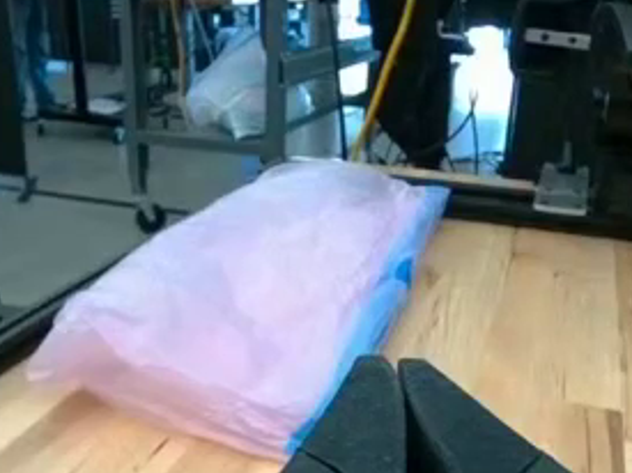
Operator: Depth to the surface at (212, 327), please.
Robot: About 0.441m.
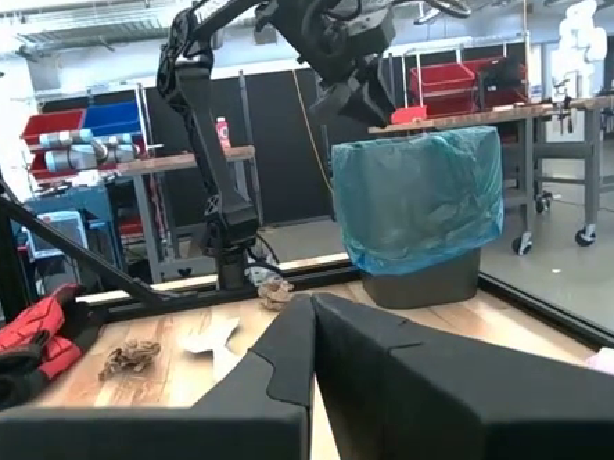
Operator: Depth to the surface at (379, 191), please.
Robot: About 0.594m.
